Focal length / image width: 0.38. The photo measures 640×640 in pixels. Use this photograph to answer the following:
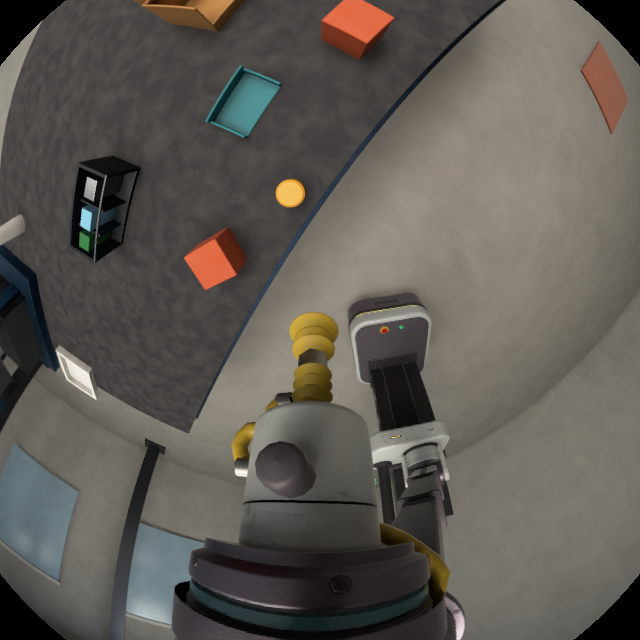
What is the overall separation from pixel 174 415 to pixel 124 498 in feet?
14.483

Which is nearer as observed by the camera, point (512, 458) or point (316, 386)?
point (316, 386)

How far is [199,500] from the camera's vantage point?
3539 millimetres

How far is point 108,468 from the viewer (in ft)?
9.182

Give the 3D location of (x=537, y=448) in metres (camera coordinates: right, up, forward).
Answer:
(3.043, -1.798, 2.143)

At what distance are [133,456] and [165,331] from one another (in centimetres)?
495.7

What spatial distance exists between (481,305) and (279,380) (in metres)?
1.689

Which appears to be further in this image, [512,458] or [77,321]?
[512,458]

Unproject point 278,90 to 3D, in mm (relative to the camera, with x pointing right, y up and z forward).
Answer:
(-71, 395, 289)

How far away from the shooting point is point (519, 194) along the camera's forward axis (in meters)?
1.017

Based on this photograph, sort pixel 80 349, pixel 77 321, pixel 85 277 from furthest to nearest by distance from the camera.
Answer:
pixel 80 349 > pixel 77 321 > pixel 85 277

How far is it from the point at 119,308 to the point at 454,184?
1570 mm

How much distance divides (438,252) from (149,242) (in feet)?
4.584

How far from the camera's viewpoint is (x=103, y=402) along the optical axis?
253.7 centimetres

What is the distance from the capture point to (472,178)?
1012 mm

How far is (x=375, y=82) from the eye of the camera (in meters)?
0.279

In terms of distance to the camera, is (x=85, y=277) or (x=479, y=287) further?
(x=479, y=287)

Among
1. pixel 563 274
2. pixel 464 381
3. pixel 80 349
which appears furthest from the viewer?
pixel 464 381

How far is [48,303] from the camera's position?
1.780ft

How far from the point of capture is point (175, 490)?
3.399 metres

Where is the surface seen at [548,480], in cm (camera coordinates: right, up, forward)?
(303.4, -213.1, 173.2)

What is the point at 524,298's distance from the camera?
147.4cm

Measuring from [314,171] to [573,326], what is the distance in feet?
10.060
